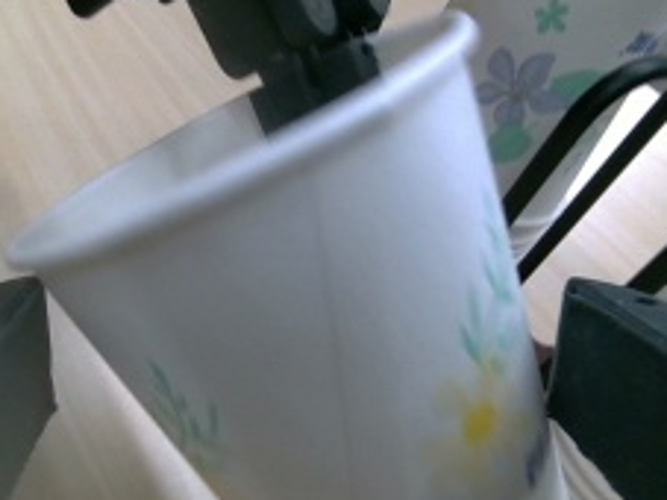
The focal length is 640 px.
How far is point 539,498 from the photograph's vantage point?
10.2 cm

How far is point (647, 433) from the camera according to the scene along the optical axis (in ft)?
0.276

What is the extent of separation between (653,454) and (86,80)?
0.290 meters

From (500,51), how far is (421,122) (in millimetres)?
114

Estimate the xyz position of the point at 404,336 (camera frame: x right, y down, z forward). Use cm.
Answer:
(0.9, 1.2, 8.7)

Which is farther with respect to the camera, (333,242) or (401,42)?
(401,42)

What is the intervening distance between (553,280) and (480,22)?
0.163 meters

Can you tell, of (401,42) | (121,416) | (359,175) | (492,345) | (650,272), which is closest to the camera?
(359,175)

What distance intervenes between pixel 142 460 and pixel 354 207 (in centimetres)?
13.5

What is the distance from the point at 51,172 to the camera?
248 mm

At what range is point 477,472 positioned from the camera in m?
0.101

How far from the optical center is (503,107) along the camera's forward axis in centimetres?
18.8

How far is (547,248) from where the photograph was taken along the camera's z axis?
242mm

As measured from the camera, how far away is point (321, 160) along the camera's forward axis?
0.074m

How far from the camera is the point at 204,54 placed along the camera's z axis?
35.5 centimetres

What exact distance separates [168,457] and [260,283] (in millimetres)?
127

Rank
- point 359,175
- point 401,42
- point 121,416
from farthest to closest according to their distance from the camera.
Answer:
point 121,416 > point 401,42 > point 359,175

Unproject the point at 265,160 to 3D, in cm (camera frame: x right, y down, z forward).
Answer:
(-0.8, -1.0, 7.2)

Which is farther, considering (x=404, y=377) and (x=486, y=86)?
(x=486, y=86)

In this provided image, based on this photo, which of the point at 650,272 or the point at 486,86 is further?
the point at 486,86

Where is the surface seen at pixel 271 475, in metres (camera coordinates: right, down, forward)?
(-0.009, 0.033, 0.093)

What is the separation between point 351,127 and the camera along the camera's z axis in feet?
0.243

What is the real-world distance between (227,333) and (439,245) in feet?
0.098
